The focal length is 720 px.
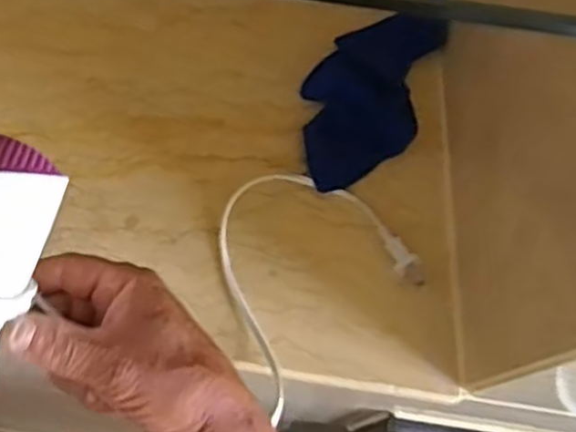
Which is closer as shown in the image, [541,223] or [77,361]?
[77,361]

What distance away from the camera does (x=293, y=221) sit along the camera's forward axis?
0.64 meters

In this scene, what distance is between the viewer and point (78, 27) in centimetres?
65.5

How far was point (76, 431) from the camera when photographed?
1.36 metres

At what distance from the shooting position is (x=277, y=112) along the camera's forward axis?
675 mm

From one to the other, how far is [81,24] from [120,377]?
40.6cm

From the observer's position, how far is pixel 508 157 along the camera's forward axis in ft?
1.96

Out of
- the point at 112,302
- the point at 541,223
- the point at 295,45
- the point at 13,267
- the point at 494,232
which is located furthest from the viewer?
the point at 295,45

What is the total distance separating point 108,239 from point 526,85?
335mm

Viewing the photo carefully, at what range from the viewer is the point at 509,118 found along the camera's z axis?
23.74 inches

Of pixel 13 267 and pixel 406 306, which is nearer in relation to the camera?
pixel 13 267

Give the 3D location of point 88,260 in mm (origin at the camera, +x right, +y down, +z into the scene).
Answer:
(-116, 27, 411)

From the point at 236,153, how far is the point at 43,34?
0.715 feet

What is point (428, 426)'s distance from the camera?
72.4cm

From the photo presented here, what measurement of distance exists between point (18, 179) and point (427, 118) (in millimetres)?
447

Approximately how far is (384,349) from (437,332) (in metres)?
0.06

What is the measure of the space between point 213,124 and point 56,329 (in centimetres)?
32.2

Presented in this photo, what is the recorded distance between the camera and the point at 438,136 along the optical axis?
0.69 metres

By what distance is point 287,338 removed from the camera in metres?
0.60

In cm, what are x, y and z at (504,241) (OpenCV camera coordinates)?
(14.6, 1.5, 58.9)

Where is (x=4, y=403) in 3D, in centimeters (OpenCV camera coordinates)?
(-54.5, 36.6, 133.7)

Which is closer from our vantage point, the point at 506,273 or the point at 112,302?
the point at 112,302

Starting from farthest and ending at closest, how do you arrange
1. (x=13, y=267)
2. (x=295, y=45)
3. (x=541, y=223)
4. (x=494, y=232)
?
1. (x=295, y=45)
2. (x=494, y=232)
3. (x=541, y=223)
4. (x=13, y=267)
